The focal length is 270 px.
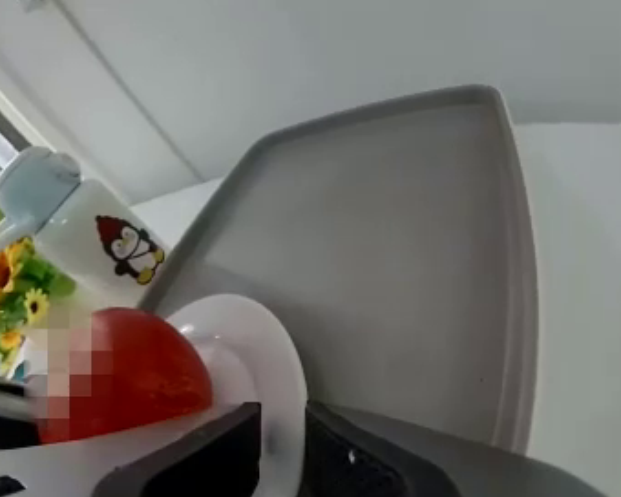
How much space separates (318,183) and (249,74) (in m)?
0.265

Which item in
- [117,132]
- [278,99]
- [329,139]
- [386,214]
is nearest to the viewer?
[386,214]

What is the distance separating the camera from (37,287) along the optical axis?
19.4 cm

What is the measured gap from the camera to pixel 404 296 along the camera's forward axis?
0.426 feet

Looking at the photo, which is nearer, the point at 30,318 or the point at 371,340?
the point at 371,340

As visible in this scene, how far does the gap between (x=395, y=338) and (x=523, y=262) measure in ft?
0.214

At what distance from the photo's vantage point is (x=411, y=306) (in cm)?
12.5

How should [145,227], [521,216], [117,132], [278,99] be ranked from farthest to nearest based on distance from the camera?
[117,132]
[278,99]
[145,227]
[521,216]

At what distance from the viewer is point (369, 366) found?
115 millimetres

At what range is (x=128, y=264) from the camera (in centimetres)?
20.0

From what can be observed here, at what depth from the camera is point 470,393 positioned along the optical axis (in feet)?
0.290

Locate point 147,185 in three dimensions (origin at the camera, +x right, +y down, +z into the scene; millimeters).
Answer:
(-408, -166, 618)

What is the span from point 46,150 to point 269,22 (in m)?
0.301

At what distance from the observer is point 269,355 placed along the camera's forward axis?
0.401 feet

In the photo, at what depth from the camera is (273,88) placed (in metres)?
0.376

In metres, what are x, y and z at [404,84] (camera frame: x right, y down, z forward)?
(0.124, -0.211, 0.329)

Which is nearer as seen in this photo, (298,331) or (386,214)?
(298,331)

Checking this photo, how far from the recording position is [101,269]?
18.7 centimetres

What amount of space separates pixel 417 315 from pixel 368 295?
0.027 m

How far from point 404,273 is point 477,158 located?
0.098 m

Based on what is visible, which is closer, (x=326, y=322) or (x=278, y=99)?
(x=326, y=322)

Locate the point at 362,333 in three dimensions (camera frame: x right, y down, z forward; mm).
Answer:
(25, 40, 127)

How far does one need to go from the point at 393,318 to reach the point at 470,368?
41 millimetres
